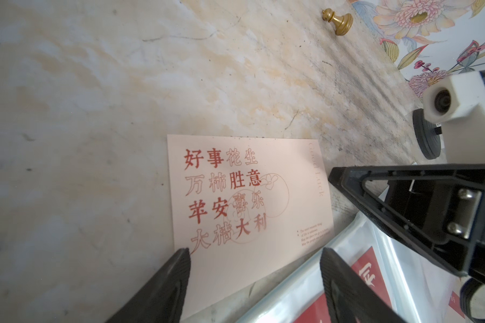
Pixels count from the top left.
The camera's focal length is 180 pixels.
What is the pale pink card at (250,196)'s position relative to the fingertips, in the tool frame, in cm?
Left 0.4 cm / up 0.6 cm / forward 4.1 cm.
